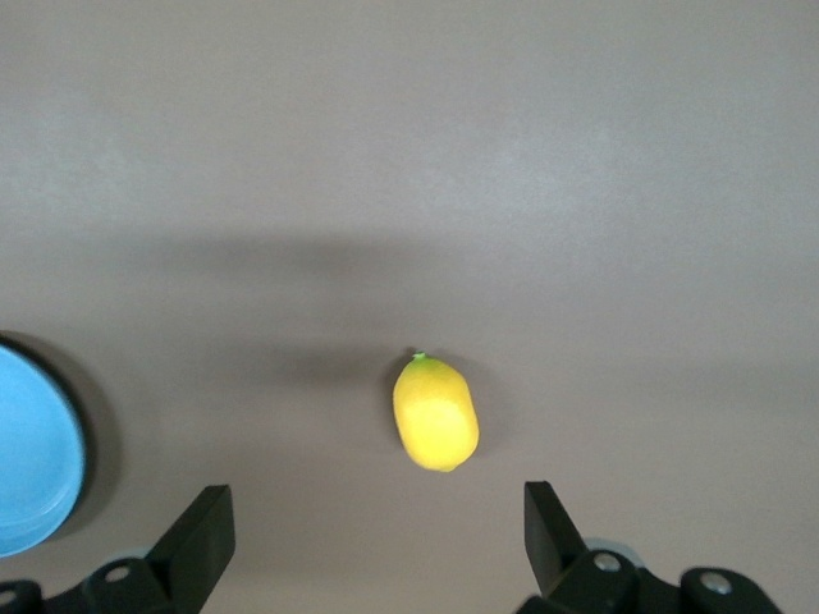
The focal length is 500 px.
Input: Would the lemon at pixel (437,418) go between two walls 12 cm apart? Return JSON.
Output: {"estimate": true}
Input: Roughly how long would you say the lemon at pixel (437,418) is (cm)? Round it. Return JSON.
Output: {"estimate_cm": 9}
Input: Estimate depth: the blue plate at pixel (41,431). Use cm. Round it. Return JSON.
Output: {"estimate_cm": 42}
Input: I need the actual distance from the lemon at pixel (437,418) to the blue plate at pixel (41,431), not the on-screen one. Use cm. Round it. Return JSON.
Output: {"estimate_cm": 34}
